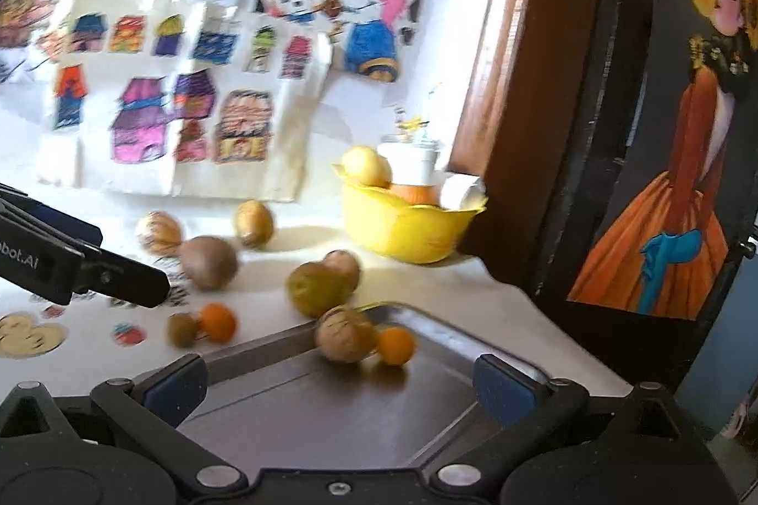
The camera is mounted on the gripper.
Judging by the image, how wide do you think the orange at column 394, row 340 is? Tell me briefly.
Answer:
I'd estimate 32mm.
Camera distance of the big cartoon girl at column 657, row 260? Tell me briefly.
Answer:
757mm.
